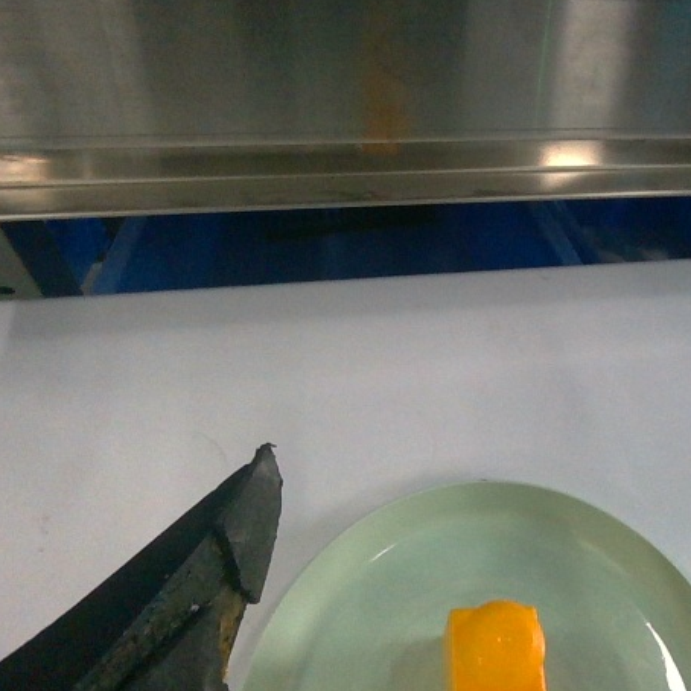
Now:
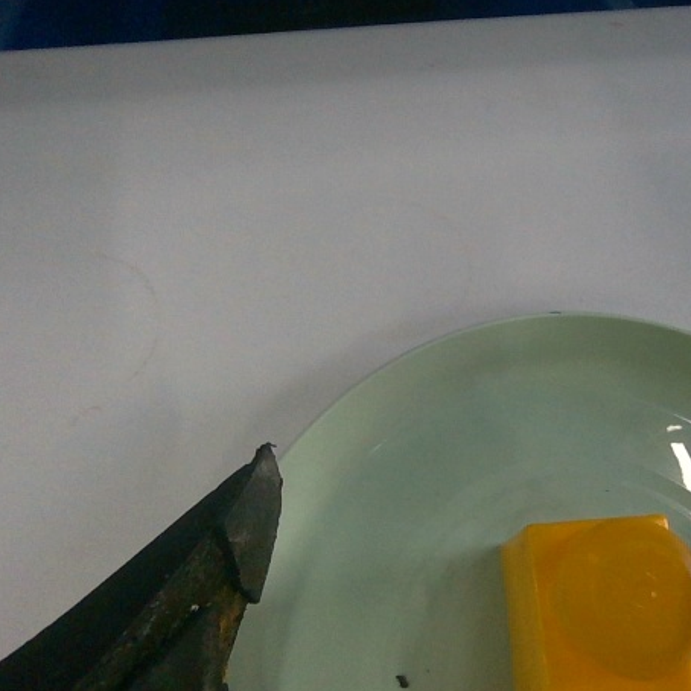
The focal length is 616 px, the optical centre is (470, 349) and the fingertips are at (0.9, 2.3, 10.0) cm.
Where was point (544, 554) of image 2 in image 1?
[459, 626]
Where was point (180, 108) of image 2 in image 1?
[253, 333]
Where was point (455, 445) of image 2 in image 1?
[416, 567]
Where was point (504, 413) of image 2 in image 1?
[449, 547]
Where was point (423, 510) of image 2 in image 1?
[392, 610]
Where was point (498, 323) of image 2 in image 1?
[446, 486]
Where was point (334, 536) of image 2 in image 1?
[331, 627]
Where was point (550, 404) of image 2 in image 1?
[480, 542]
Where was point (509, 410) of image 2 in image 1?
[452, 545]
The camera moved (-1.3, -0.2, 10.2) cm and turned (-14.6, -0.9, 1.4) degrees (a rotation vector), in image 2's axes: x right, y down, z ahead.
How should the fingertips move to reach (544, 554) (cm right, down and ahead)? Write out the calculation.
Match in image 1: (459, 626)
Lens distortion: small
With the camera's turn undone = (459, 626) rotated by (14.6, 0.9, -1.4) degrees = (474, 453)
Parallax in y = 453 - 554 = -101 px
Pixels from centre = 453 - 349 = 104 px
Depth = (focal length * move down - pixels from centre * move ahead) / parallax = (616 * (-0.2) - 104 * 10.2) / (-101) = (-123.2 - 1060.8) / (-101) = -1184 / (-101) = 11.7 cm
Right of the camera = (x - centre x) * depth / focal length = (544 - 470) * 11.7 / 616 = 1.4 cm
Down from the camera = (y - centre y) * depth / focal length = (554 - 349) * 11.7 / 616 = 3.9 cm
From the fingertips = (right, down, depth) - fingertips = (1.4, 3.9, 11.7) - (0.9, 2.3, 10.0) = (0.5, 1.6, 1.7) cm
Is that point where the fingertips would close? no
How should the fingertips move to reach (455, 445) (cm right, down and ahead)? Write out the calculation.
Match in image 1: (416, 567)
Lens distortion: small
With the camera's turn undone = (416, 567) rotated by (14.6, 0.9, -1.4) degrees = (432, 403)
Parallax in y = 403 - 445 = -42 px
Pixels from centre = 403 - 349 = 54 px
Depth = (focal length * move down - pixels from centre * move ahead) / parallax = (616 * (-0.2) - 54 * 10.2) / (-42) = (-123.2 - 550.8) / (-42) = -674 / (-42) = 16.0 cm
Right of the camera = (x - centre x) * depth / focal length = (455 - 470) * 16.0 / 616 = -0.4 cm
Down from the camera = (y - centre y) * depth / focal length = (445 - 349) * 16.0 / 616 = 2.5 cm
From the fingertips = (right, down, depth) - fingertips = (-0.4, 2.5, 16.0) - (0.9, 2.3, 10.0) = (-1.3, 0.2, 6.0) cm
Is that point where the fingertips would close? no
